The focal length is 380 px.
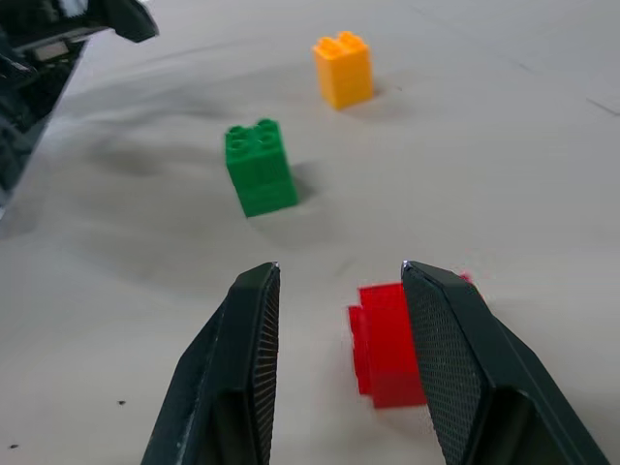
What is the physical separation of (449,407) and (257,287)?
4.3 cm

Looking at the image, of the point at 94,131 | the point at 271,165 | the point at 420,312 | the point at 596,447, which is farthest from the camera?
the point at 94,131

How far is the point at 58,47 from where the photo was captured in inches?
9.46

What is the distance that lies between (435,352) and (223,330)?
0.141ft

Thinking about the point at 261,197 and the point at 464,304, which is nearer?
the point at 464,304

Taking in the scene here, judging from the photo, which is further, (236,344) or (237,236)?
(237,236)

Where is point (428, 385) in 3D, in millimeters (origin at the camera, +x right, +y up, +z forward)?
(27, -34, 84)

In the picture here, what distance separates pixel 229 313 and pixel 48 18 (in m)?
0.256

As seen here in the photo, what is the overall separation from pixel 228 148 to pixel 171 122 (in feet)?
0.425

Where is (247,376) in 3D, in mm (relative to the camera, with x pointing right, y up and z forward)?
(-9, -23, 60)

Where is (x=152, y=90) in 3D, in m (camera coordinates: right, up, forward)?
(-0.137, 0.127, 0.336)

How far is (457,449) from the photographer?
0.068 meters

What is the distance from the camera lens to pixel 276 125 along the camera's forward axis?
0.629ft

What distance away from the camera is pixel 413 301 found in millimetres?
94

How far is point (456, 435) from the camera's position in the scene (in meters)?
0.067

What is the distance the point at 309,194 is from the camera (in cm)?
21.0

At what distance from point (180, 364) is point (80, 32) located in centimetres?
25.9

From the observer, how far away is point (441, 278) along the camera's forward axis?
80mm

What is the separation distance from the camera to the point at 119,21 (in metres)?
0.237

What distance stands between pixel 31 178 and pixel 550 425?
32.6 cm

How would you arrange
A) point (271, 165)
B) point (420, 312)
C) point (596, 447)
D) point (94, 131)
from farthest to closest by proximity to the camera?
point (94, 131) > point (271, 165) > point (420, 312) > point (596, 447)

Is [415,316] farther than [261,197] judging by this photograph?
No

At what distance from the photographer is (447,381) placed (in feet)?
0.234
